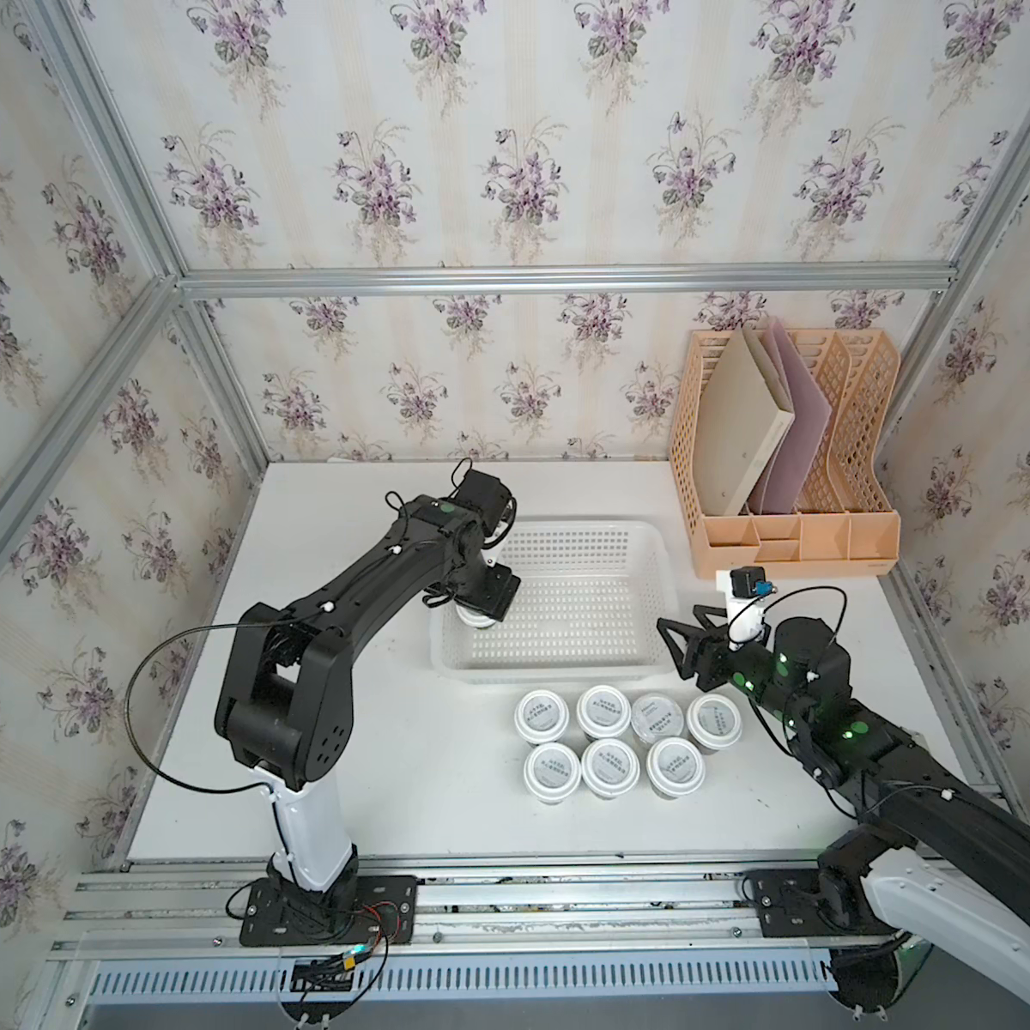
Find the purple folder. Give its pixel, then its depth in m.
(778, 492), 1.065 m
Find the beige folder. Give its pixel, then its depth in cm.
(740, 402), 101.3 cm
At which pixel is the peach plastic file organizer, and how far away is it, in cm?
(775, 435), 90.1 cm
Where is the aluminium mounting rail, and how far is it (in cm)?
(885, 916), 62.2 cm
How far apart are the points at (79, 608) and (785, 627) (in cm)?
84.1
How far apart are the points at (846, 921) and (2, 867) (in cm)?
90.4
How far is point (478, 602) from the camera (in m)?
0.813
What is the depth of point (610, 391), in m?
1.166
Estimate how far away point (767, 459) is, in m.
0.934
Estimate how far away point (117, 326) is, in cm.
84.7
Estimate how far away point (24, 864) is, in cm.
69.5
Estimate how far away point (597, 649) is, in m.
0.970
